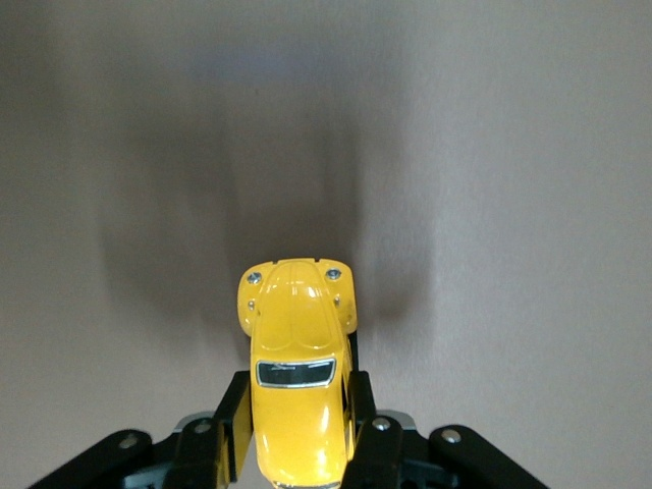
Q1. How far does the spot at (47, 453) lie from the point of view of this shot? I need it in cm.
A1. 18.5

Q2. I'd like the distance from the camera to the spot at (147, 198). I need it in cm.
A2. 16.4

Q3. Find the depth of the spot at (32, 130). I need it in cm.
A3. 16.1

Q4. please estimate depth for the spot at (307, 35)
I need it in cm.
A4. 15.0

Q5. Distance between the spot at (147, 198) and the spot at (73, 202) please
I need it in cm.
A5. 3.2

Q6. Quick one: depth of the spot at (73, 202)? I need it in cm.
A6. 16.6

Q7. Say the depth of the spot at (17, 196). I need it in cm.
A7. 16.4

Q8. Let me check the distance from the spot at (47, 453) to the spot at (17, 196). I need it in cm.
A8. 12.1

